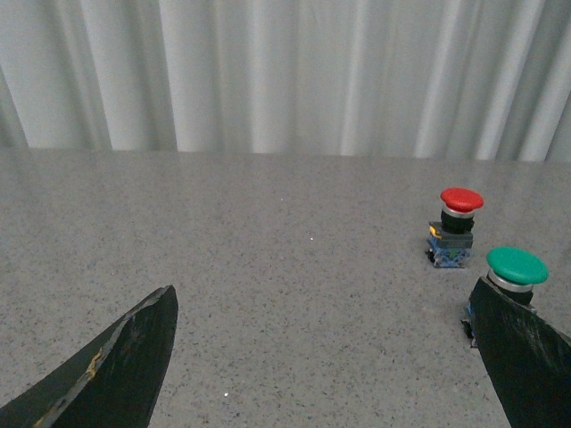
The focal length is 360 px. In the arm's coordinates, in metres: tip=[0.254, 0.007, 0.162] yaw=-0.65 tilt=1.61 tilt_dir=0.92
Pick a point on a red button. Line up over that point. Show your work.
Red button: pixel (460, 200)
Where the gripper would land: below the image
Gap right in the image: about 0.158 m
Gap up in the image: about 0.222 m
Image right, in the arm's axes = (cos(yaw), sin(yaw)) = (cos(-0.65), sin(-0.65)) = (0.796, -0.605)
Image up, in the arm's axes = (-sin(yaw), cos(yaw)) = (0.605, 0.796)
Move = gap right * image right + gap up * image up = 0.158 * (0.796, -0.605) + 0.222 * (0.605, 0.796) = (0.260, 0.081) m
Goal = tip + move = (0.254, 0.007) + (0.260, 0.081) = (0.514, 0.088) m
Length of the move = sqrt(0.260^2 + 0.081^2) = 0.272 m
Lined up before moving (within 0.02 m)? 0.272 >= 0.02, so no
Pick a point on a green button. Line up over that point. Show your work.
Green button: pixel (516, 265)
Where the gripper would land: below the image
Gap right in the image: about 0.154 m
Gap up in the image: about 0.122 m
Image right, in the arm's axes = (cos(yaw), sin(yaw)) = (cos(-0.65), sin(-0.65)) = (0.796, -0.605)
Image up, in the arm's axes = (-sin(yaw), cos(yaw)) = (0.605, 0.796)
Move = gap right * image right + gap up * image up = 0.154 * (0.796, -0.605) + 0.122 * (0.605, 0.796) = (0.196, 0.004) m
Goal = tip + move = (0.254, 0.007) + (0.196, 0.004) = (0.450, 0.011) m
Length of the move = sqrt(0.196^2 + 0.004^2) = 0.196 m
Lined up before moving (within 0.02 m)? 0.196 >= 0.02, so no
